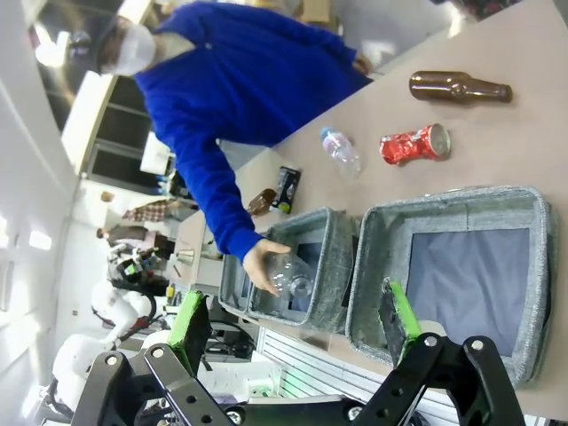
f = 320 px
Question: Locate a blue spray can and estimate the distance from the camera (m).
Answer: I can't spot any blue spray can.

Question: Locate the red can with one point.
Answer: (415, 145)

Question: Point to any Can basket, then give the depth in m.
Answer: (448, 201), 0.371m

